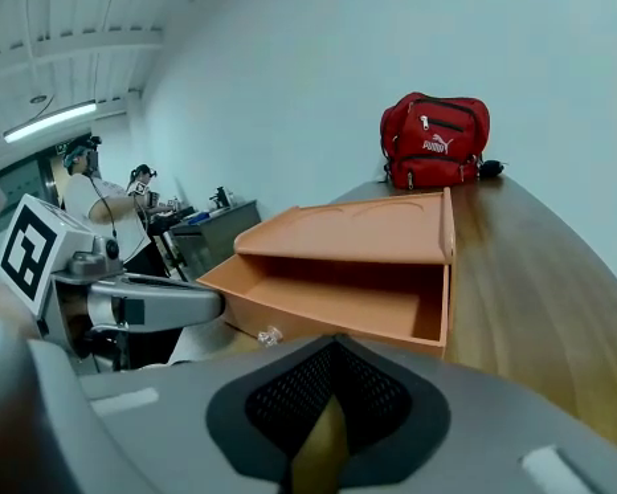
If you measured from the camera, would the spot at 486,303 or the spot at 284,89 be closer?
the spot at 486,303
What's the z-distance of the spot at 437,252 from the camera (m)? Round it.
0.13 m
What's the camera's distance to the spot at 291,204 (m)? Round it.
1.26 m
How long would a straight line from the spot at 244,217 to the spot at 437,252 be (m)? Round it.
1.43 m
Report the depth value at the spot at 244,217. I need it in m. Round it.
1.42 m
